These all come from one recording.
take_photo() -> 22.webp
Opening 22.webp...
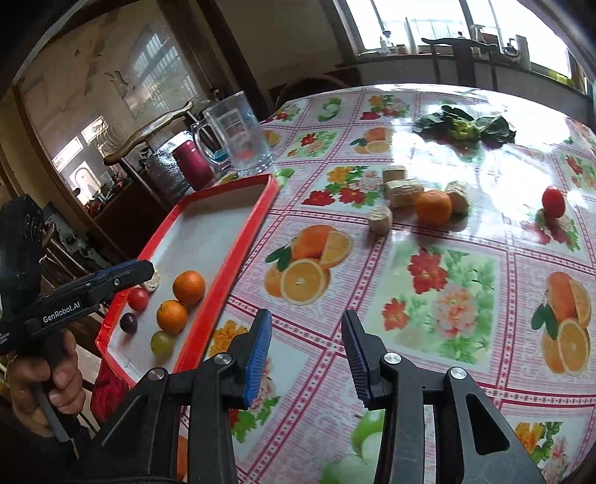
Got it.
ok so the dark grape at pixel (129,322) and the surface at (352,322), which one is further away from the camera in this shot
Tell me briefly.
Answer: The dark grape at pixel (129,322) sits farther back.
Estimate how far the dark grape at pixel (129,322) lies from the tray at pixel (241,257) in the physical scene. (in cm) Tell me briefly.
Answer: I'd say 17.8 cm.
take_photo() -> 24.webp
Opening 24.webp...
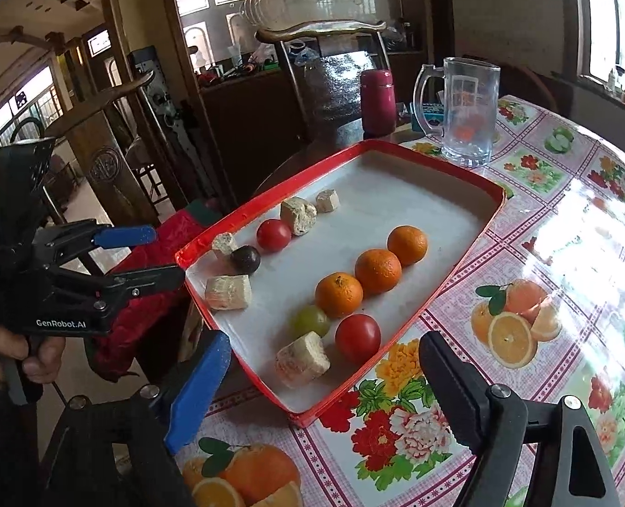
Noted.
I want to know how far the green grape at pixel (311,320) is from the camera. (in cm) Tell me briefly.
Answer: It's about 19.1 cm away.
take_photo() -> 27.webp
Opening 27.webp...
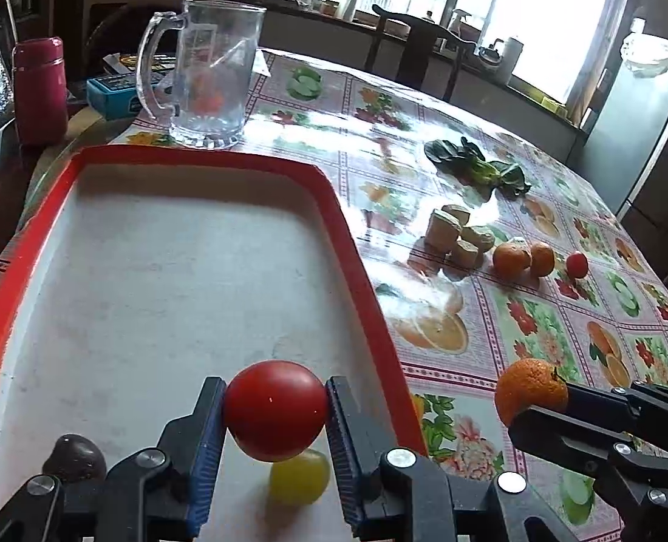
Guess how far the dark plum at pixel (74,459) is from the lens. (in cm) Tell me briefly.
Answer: That's 10.3 cm.
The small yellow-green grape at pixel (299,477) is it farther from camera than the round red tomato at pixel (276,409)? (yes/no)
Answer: Yes.
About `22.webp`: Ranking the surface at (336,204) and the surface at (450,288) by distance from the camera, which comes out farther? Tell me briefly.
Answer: It's the surface at (336,204).
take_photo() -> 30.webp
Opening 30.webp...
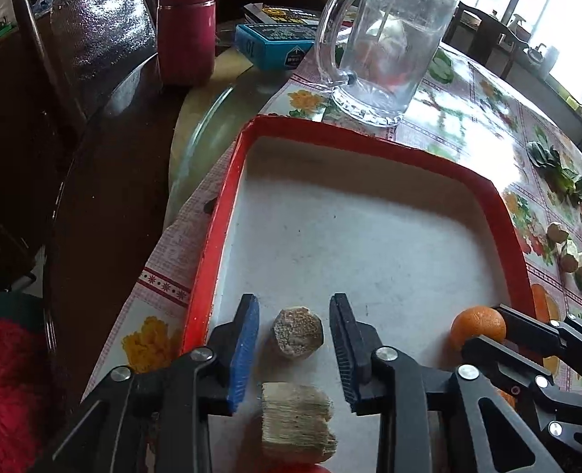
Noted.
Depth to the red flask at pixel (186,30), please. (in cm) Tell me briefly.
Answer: 22.0 cm, roughly.
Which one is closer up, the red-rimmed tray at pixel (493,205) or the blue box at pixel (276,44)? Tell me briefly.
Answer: Going with the red-rimmed tray.
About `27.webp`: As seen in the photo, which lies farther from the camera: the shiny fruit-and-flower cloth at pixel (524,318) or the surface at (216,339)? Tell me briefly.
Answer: Probably the shiny fruit-and-flower cloth at pixel (524,318).
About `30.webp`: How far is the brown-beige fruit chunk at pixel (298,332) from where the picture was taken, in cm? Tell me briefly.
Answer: Maybe 11.4 cm.
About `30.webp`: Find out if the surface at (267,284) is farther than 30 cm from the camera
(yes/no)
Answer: No.
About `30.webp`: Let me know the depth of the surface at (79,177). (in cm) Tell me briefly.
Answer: Maybe 19.2 cm.
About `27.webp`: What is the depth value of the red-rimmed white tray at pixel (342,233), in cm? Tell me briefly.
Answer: 26.3 cm.
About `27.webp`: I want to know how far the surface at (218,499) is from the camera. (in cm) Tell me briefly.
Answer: I'd estimate 13.3 cm.
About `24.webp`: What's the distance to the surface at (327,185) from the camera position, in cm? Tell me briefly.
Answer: Looks like 34.9 cm.
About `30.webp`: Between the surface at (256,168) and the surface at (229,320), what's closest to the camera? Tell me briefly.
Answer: The nearer one is the surface at (229,320).
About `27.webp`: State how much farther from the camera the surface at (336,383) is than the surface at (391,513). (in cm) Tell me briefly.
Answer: by 4.7 cm
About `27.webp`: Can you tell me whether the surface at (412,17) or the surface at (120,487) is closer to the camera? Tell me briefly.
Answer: The surface at (120,487) is closest.
